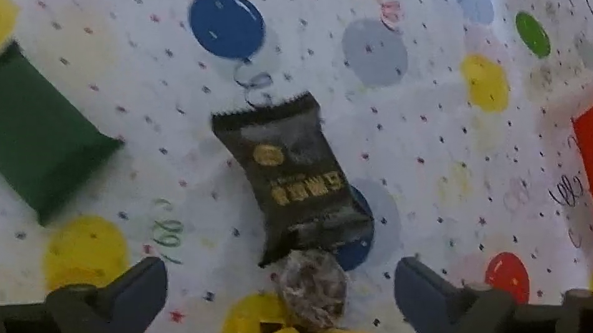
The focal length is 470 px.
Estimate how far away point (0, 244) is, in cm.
17.4
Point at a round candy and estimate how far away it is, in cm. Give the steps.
Location: (315, 289)
Edge pixels: (297, 250), (330, 329)
Span in the image = √((330 − 297)² + (329 − 250)²) = 86 px
Real span ≈ 3.4 cm
Distance from the camera = focal length × real span / span in the image = 470 × 3.4 / 86 = 18.6 cm
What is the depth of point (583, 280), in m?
0.253
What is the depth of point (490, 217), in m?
0.252
